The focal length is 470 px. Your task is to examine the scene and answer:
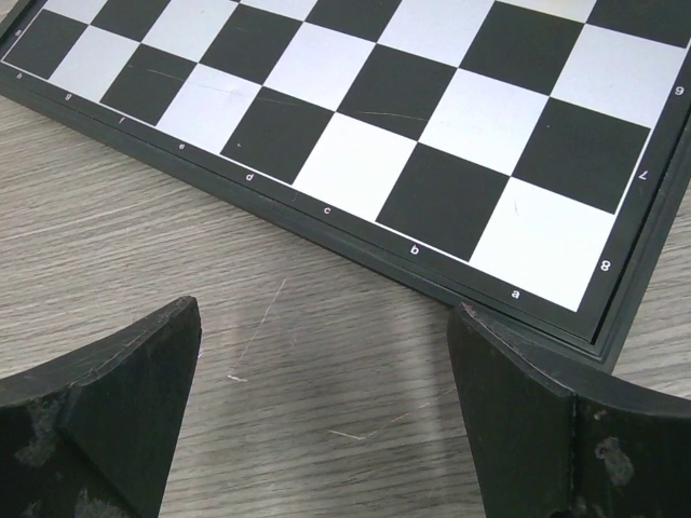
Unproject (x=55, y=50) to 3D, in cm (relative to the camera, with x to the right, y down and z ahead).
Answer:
(-14.4, -10.4, 22.6)

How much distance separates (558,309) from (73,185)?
22.0 centimetres

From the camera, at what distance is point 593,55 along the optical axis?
0.578ft

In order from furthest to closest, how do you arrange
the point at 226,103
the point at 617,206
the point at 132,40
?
the point at 132,40
the point at 226,103
the point at 617,206

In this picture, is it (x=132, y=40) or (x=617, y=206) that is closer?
(x=617, y=206)

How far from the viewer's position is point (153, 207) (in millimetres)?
211

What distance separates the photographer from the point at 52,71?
0.221 m

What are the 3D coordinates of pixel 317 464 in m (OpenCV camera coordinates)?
(-0.010, 0.073, 0.164)

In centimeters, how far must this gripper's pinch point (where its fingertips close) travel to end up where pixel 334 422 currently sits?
4.6

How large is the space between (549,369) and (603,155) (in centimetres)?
10.5

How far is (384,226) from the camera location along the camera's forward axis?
0.168 m

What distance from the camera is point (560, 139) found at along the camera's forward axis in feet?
0.549

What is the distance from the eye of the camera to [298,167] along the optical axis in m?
0.181

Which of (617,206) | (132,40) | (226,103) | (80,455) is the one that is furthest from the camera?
(132,40)

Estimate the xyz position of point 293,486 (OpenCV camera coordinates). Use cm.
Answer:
(-1.9, 8.0, 16.3)

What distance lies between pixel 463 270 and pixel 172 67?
158 mm

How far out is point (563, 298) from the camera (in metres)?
0.150

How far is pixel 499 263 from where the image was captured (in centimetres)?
15.7

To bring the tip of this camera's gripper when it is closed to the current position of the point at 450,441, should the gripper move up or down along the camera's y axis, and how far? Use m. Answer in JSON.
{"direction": "down", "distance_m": 0.045}

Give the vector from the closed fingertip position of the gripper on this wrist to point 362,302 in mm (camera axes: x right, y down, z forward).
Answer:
(14, 0, 32)

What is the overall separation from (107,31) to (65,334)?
0.146m

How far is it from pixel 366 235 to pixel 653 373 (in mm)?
107

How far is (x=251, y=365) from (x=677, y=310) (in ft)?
0.504

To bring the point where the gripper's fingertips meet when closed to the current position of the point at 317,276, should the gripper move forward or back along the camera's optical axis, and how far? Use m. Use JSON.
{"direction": "forward", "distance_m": 0.038}

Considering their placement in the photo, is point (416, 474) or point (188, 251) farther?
point (188, 251)

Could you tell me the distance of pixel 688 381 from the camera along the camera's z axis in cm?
15.5

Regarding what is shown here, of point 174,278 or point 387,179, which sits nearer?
point 387,179
